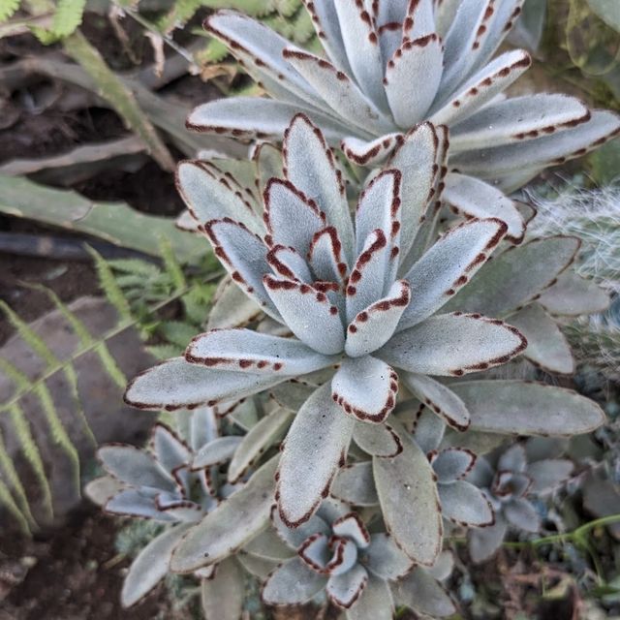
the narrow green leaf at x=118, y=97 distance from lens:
57 cm
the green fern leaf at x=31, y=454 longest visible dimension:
6 cm
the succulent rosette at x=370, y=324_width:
17 cm
